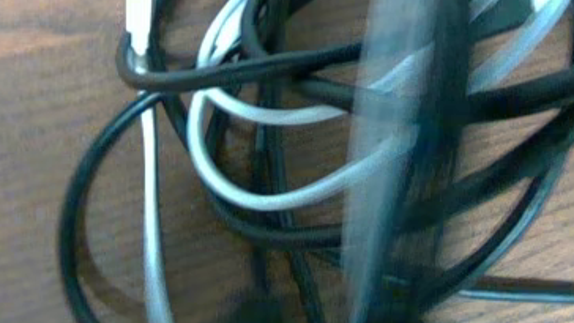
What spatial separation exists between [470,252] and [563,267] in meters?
0.030

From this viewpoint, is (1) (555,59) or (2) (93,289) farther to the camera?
(1) (555,59)

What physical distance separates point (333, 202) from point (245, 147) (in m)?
0.031

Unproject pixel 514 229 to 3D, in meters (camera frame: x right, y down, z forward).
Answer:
(0.065, 0.019, 0.143)

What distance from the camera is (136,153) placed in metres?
0.153

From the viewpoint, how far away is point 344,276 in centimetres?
14.3

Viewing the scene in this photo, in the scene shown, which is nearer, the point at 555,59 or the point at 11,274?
the point at 11,274

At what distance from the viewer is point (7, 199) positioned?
0.487 feet

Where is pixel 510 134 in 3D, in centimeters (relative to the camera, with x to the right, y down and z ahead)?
(6.9, -0.8, 15.4)

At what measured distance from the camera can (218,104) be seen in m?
0.143

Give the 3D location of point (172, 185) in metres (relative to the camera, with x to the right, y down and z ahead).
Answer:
(-0.033, 0.007, 0.151)

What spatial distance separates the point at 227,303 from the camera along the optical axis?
0.472 feet

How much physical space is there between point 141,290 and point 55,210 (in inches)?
1.31

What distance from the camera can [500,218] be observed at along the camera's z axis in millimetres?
150

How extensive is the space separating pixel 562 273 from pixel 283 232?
8.5 centimetres

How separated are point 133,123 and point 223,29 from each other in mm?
39

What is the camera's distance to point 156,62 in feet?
0.518

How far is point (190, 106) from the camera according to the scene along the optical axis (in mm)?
151

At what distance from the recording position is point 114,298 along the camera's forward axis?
0.143 metres

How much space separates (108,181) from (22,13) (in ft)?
0.202
